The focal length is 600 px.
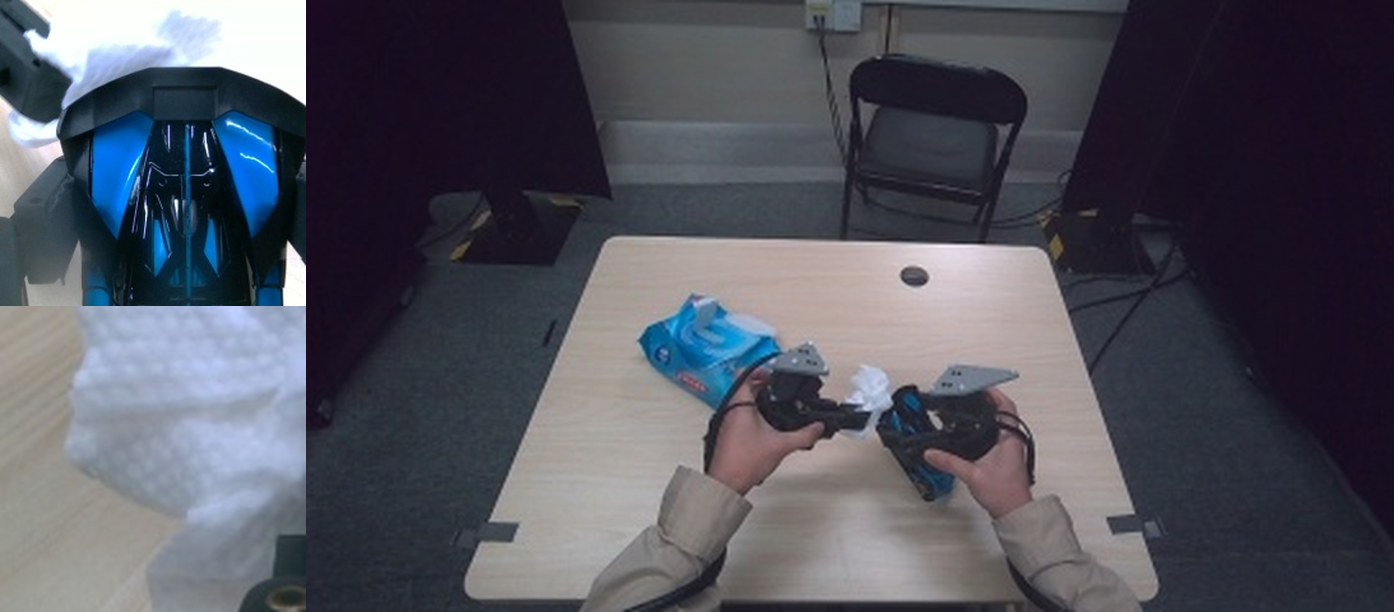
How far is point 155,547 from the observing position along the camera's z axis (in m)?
0.214

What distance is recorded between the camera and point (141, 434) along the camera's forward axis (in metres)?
0.119

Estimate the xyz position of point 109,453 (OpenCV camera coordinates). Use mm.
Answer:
(-8, -1, 125)

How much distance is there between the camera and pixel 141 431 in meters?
0.118

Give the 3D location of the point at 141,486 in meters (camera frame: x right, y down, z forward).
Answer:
(-0.002, 0.006, 0.125)

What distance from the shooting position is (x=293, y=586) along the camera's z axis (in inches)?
2.71

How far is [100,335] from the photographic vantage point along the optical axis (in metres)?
0.120

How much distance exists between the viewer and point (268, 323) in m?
0.114

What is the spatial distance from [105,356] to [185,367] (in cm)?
1.6

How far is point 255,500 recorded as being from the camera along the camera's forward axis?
103mm

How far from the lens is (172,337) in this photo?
0.380 feet

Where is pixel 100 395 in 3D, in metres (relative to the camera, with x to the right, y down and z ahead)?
(-0.009, -0.012, 0.119)

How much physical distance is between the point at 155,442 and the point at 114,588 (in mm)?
98

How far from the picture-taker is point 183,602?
11.7 cm

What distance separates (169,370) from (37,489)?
122 mm

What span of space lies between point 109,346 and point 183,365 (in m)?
0.015
